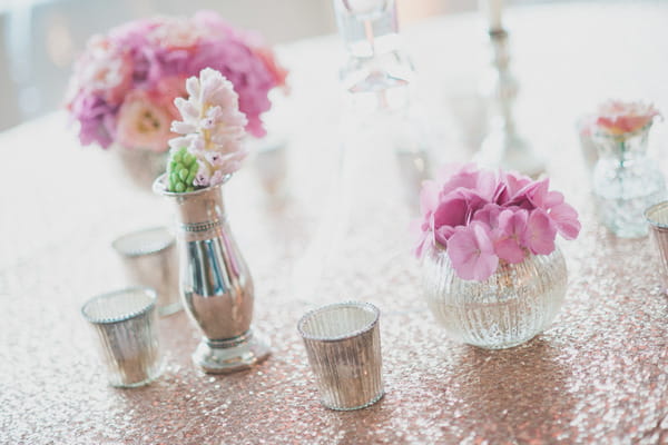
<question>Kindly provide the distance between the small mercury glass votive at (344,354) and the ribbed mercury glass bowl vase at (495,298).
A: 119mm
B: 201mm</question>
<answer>A</answer>
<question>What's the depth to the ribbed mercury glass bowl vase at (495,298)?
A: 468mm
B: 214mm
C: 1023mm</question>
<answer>C</answer>
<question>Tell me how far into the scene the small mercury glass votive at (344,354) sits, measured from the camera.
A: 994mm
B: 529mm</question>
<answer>A</answer>
